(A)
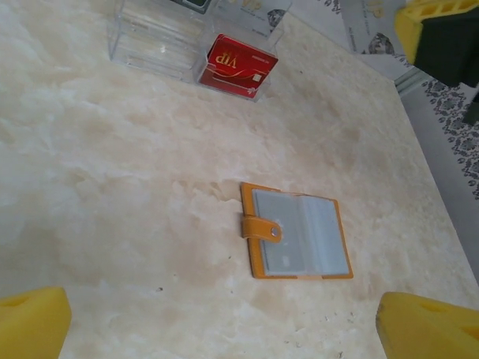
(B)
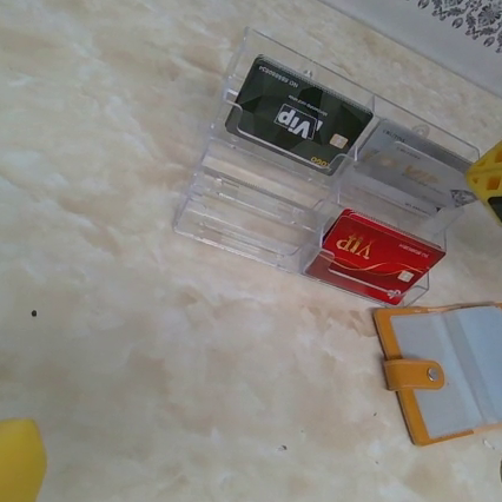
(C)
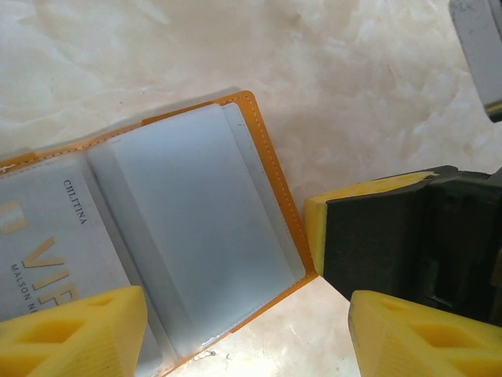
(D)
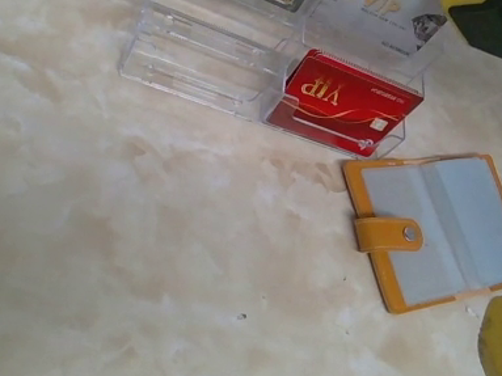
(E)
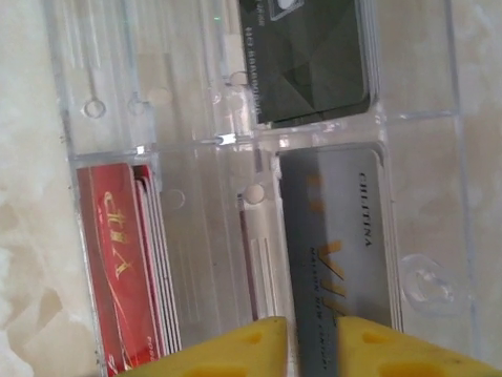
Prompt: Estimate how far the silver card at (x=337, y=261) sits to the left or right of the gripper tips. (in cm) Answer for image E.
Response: Right: 0.6 cm

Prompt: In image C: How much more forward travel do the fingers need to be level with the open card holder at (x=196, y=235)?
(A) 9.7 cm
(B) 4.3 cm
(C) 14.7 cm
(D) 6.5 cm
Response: (B) 4.3 cm

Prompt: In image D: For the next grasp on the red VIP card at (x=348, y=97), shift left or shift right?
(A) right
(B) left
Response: (A) right

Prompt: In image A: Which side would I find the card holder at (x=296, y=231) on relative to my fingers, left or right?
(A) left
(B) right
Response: (B) right

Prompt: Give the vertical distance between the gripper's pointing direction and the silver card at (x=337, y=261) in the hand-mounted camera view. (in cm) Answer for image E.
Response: Up: 0.7 cm

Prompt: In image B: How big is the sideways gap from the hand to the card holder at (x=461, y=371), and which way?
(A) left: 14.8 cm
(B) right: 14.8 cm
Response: (B) right: 14.8 cm

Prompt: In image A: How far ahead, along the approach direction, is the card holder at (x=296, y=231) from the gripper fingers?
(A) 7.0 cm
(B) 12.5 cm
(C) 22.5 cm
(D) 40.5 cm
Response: (C) 22.5 cm

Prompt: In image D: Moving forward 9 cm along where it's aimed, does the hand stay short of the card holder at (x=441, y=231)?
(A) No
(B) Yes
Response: (B) Yes

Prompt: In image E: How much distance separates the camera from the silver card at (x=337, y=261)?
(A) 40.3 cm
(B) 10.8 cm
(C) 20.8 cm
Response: (B) 10.8 cm

